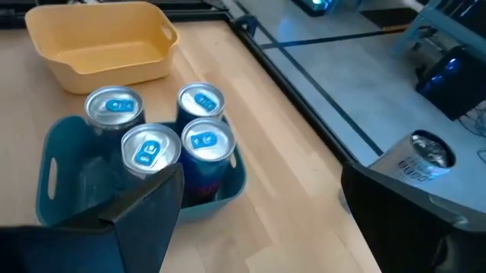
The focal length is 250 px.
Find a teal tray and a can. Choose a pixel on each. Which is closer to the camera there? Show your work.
Teal tray: pixel (86, 179), depth ≈ 31.6 cm
Can: pixel (419, 159), depth ≈ 27.6 cm
Compare the depths: 27.6 < 31.6
Closer to the camera: can
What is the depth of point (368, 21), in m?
3.292
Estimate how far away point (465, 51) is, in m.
2.080
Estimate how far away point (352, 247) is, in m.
0.352
